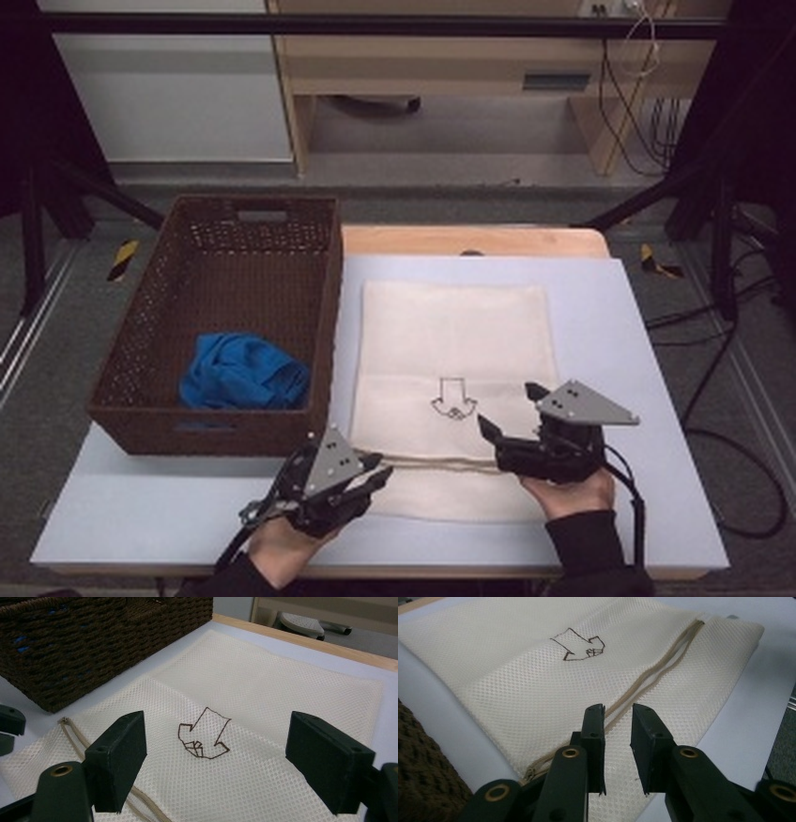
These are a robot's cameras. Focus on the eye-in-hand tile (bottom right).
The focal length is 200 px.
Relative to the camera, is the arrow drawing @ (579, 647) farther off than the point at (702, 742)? yes
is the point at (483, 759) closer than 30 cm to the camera yes
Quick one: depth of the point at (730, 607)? 0.294 m
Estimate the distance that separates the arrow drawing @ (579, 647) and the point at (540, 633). 0.065 m
